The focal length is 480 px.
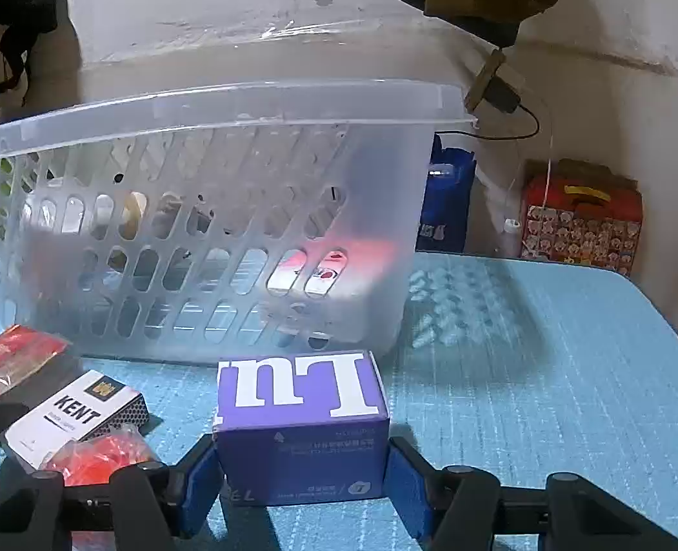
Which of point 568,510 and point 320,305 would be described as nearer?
point 568,510

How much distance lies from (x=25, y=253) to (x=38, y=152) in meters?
0.060

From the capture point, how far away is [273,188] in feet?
0.586

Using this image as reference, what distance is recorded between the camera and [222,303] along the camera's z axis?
20.8cm

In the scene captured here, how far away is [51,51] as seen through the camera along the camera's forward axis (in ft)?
3.265

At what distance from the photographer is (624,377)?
21.9cm

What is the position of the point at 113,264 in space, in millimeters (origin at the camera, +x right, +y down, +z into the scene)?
(-101, -7, 201)

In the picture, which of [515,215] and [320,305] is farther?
[515,215]

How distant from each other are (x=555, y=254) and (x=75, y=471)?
0.970m

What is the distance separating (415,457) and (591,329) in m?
0.202

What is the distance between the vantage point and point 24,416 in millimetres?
160

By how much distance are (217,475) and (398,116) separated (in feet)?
0.415

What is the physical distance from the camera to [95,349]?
0.228m

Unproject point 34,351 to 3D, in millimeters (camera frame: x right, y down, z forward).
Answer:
(-142, 32, 191)

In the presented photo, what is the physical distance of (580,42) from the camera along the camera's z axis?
79.5cm

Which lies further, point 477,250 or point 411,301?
point 477,250

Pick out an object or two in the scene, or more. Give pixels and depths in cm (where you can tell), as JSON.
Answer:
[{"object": "blue table", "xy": [568, 385], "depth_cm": 21.4}, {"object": "white KENT pack", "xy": [77, 410], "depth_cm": 16.9}, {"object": "red patterned box", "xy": [580, 222], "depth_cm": 88.4}, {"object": "red pack", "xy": [0, 366], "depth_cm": 17.8}, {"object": "purple box", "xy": [303, 417], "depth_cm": 12.7}, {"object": "clear slotted basket", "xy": [180, 119]}]

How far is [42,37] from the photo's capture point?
3.218ft
